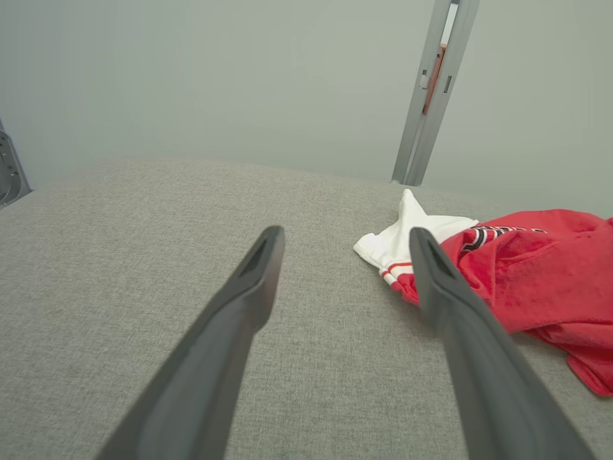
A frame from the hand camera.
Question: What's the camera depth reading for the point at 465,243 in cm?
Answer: About 22.5 centimeters.

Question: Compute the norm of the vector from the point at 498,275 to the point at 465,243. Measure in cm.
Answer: About 3.3 centimeters.

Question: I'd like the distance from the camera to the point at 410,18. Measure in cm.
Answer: About 57.8 centimeters.

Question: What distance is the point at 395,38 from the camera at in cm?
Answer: About 59.9 centimeters.

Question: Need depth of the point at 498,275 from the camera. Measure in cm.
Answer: About 21.6 centimeters.

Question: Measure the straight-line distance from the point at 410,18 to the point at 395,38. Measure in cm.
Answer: About 4.3 centimeters.

